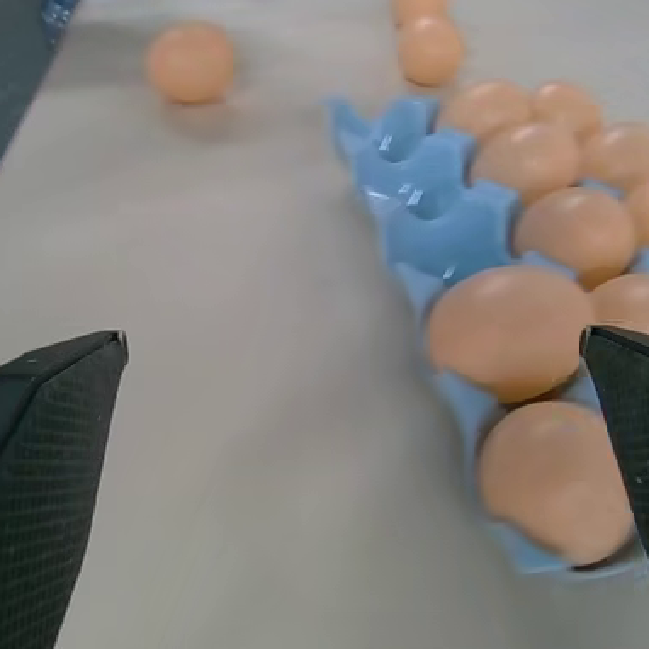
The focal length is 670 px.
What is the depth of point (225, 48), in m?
0.358
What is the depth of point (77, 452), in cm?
8.2
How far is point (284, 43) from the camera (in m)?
0.446
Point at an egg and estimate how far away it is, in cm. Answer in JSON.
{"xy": [547, 466], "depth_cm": 17.5}
